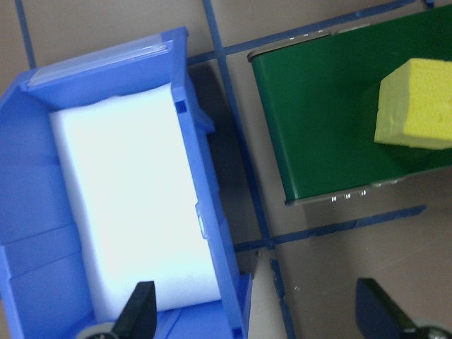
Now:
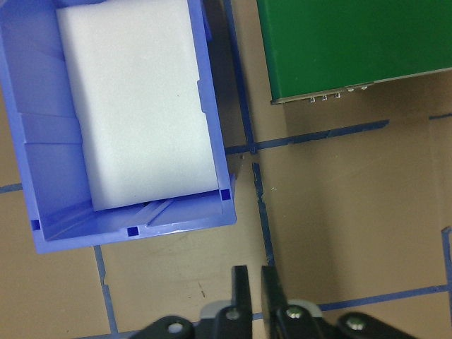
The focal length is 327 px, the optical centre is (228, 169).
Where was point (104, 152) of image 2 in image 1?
[104, 260]
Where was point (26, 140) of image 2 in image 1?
[11, 275]
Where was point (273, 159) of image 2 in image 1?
[294, 254]
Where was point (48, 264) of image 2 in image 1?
out of view
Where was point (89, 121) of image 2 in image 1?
[87, 227]
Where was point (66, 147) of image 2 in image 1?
[61, 263]
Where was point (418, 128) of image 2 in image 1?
out of view
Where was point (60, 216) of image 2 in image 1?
out of view
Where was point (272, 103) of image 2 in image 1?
[286, 204]
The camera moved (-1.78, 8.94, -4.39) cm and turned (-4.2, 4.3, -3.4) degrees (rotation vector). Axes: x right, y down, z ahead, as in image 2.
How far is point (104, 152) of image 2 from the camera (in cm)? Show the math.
Same point in image 1: (104, 260)
Lens distortion: small
With the camera's turn undone = (104, 260) rotated by (4.2, -4.3, 3.4) degrees = (73, 229)
Disparity in y = 229 - 152 = 77 px
Pixels from centre = 229 - 169 = 60 px
Depth = (focal length · move down - pixels from centre · move ahead) / disparity = (327 · 8.94 - 60 · (-4.39)) / 77 = (2923.38 - (-263.4)) / 77 = 3186.78 / 77 = 41.4 cm
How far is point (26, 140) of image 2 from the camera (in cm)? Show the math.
Same point in image 1: (11, 275)
Lens distortion: small
With the camera's turn undone = (11, 275) rotated by (4.2, -4.3, 3.4) degrees = (-27, 240)
Disparity in y = 240 - 140 = 100 px
Pixels from centre = 240 - 169 = 71 px
Depth = (focal length · move down - pixels from centre · move ahead) / disparity = (327 · 8.94 - 71 · (-4.39)) / 100 = (2923.38 - (-311.69)) / 100 = 3235.07 / 100 = 32.4 cm
